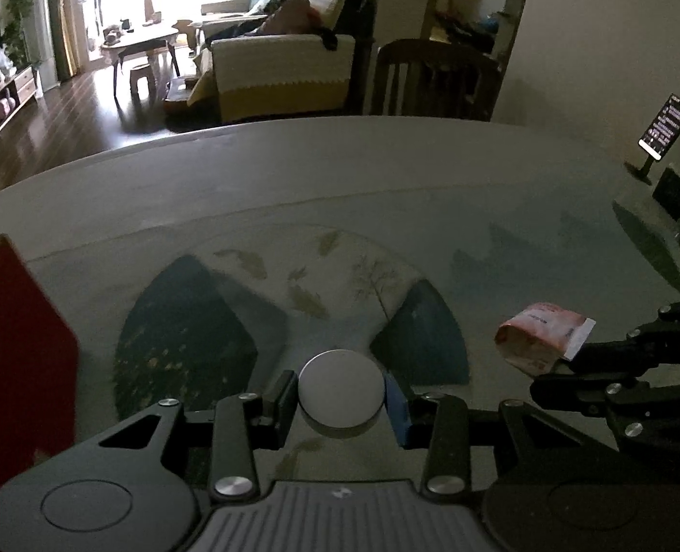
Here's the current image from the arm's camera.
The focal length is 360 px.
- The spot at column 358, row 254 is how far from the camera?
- 29.1 centimetres
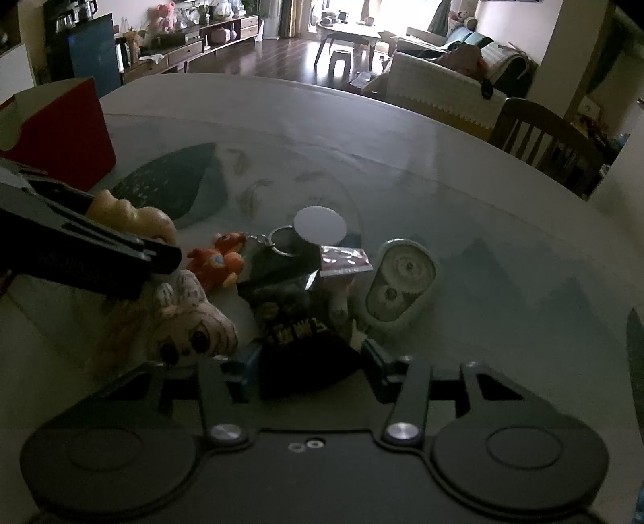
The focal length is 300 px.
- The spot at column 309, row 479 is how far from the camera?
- 4.7 centimetres
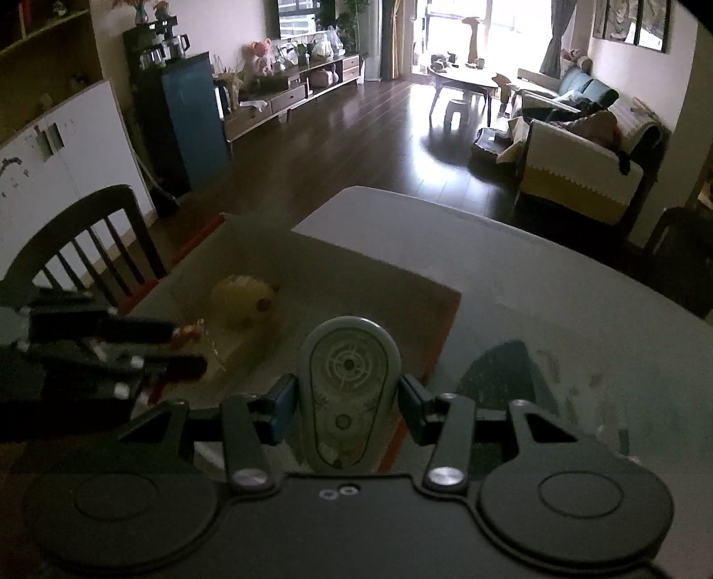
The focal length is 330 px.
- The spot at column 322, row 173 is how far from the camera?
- 207.4 centimetres
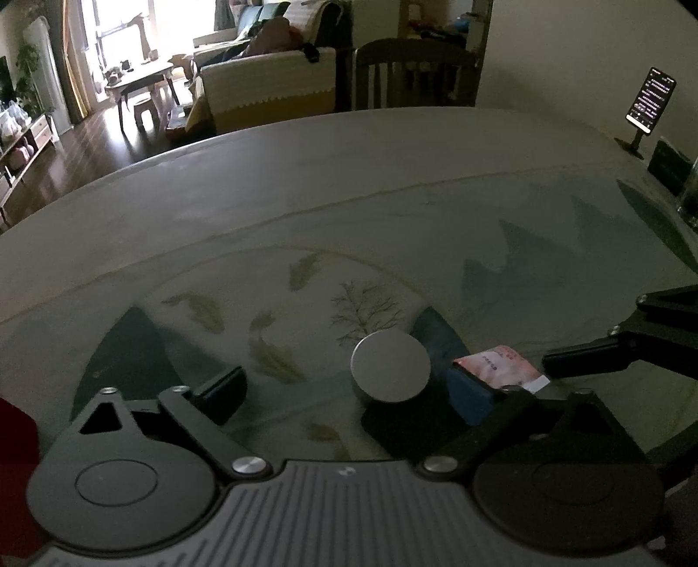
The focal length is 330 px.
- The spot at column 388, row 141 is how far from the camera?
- 31.8 centimetres
